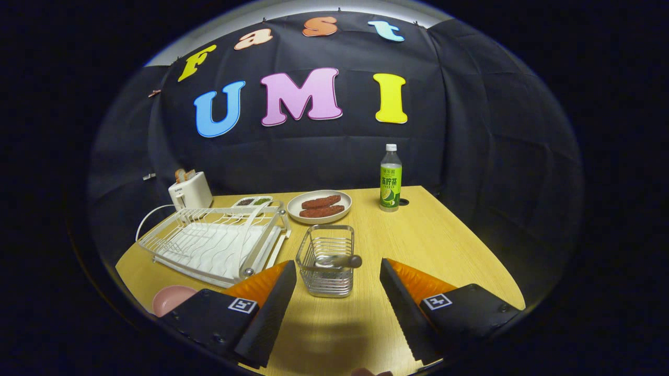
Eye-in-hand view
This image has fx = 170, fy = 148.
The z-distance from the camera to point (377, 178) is 0.776 meters.
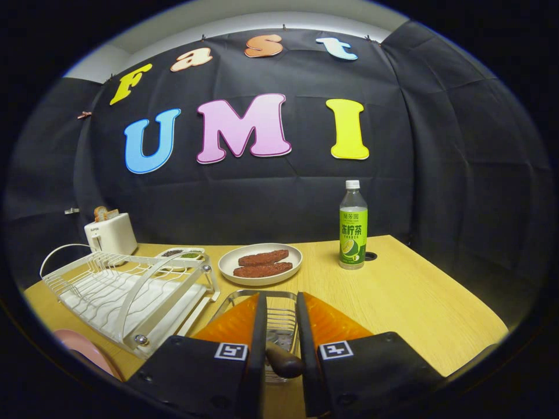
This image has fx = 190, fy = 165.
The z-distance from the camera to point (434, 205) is 0.602 meters.
